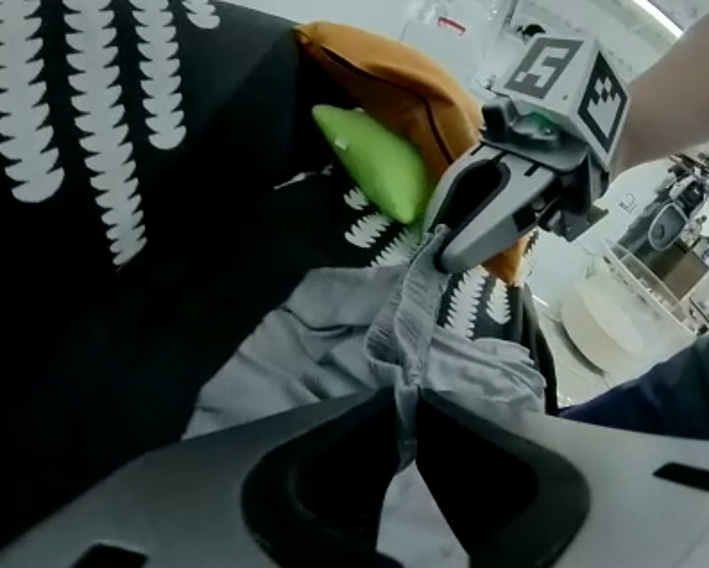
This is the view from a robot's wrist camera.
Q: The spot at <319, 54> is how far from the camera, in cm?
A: 36.1 cm from the camera.
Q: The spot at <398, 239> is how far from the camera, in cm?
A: 43.8 cm from the camera.
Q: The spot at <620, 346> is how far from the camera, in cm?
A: 79.4 cm from the camera.
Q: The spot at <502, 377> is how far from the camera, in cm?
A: 27.6 cm from the camera.
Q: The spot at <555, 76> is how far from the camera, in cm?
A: 11.6 cm from the camera.
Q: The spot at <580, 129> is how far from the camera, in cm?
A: 11.6 cm from the camera.
